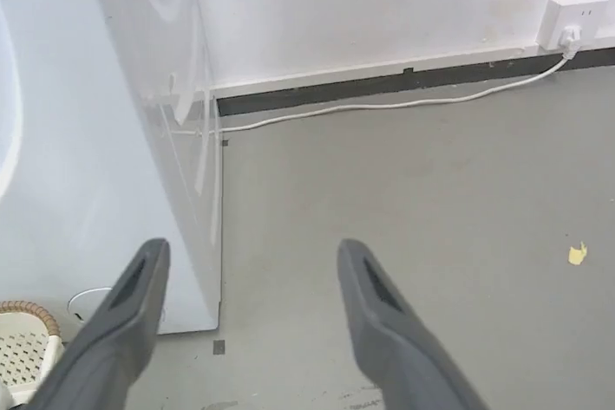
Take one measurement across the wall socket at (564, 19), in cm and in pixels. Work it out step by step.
Actual size ≈ 11.4 cm
Edges: (544, 13), (597, 30)
Apparent size = √((597 - 544)² + (30 - 13)²) = 56 px
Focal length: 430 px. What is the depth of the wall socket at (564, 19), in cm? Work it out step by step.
Depth = focal length · actual size / apparent size = 430 · 11.4 / 56 = 87.5 cm
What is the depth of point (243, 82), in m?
0.886
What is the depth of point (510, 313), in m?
0.574
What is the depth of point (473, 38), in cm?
84.0
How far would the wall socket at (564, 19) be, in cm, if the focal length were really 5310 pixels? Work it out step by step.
Depth = focal length · actual size / apparent size = 5310 · 11.4 / 56 = 1081.0 cm
